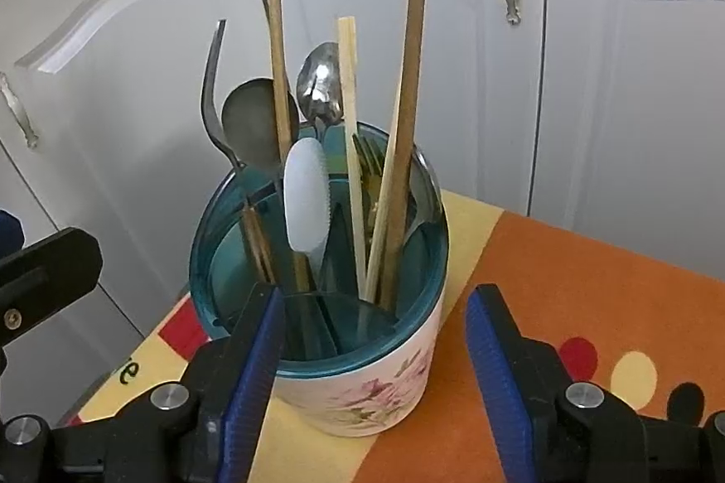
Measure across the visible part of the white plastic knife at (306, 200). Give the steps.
Real size: about 6.6 cm
Edge pixels: (303, 138), (310, 266)
Size in pixels = sqrt((310 - 303)^2 + (266 - 138)^2) = 128 px
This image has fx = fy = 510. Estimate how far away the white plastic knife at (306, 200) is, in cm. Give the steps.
Depth = focal length * real size / size in pixels = 510 * 6.6 / 128 = 26.3 cm
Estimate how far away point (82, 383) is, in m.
0.670
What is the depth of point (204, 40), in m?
0.716
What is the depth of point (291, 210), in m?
0.247
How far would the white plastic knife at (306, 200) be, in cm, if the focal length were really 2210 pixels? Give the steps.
Depth = focal length * real size / size in pixels = 2210 * 6.6 / 128 = 114.0 cm
